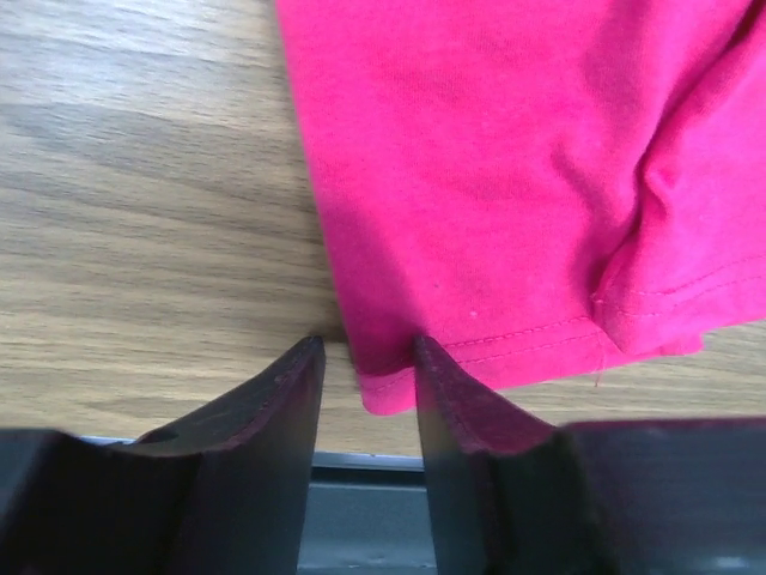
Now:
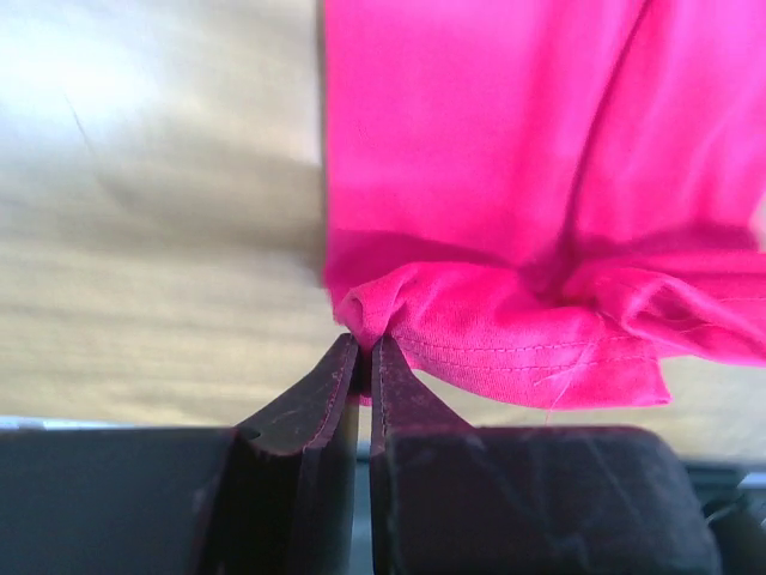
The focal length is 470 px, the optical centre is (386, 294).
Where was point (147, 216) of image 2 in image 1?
[65, 142]
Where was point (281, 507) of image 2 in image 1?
on the gripper
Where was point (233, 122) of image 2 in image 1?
out of view
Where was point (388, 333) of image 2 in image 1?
moved
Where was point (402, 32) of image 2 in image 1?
out of view
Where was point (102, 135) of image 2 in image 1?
out of view
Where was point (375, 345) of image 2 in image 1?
on the gripper
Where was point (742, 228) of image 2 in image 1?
out of view
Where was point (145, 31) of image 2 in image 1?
out of view
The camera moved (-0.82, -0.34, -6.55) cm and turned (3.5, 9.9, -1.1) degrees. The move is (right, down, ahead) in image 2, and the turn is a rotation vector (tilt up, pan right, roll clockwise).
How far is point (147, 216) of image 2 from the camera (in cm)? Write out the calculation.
Match in image 1: (65, 142)
Lens distortion: small
Without the rotation = (65, 142) rotated by (-3.5, -9.9, 1.1) degrees = (-60, 145)
Shift in x = -60 - 147 = -207 px
Pixels from centre = -60 - 386 = -446 px
Depth = (focal length × move right - pixels from centre × move ahead) / shift = (470 × (-0.82) - (-446) × (-6.55)) / (-207) = (-385.4 - 2921.3) / (-207) = -3306.7 / (-207) = 16.0 cm
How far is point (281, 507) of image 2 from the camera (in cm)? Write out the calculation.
Match in image 1: it moves with the camera, so can't triangulate
Depth ≈ 5.2 cm
